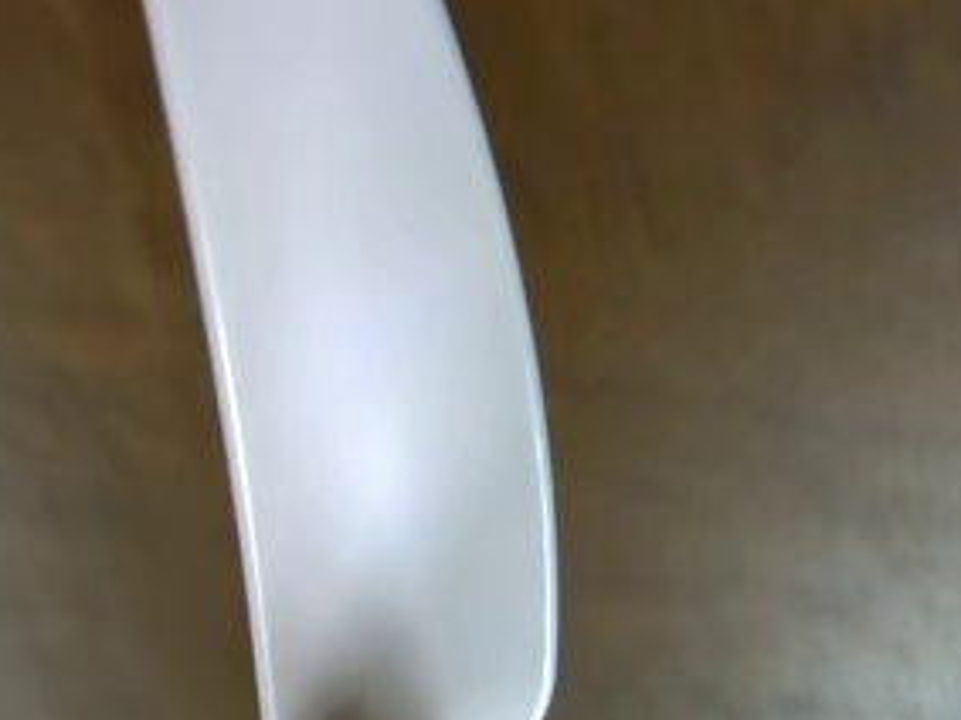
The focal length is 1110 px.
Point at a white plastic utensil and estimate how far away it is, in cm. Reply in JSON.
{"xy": [354, 263], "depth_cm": 7.1}
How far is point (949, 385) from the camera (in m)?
0.075
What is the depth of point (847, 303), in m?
0.073
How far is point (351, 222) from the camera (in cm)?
7.0
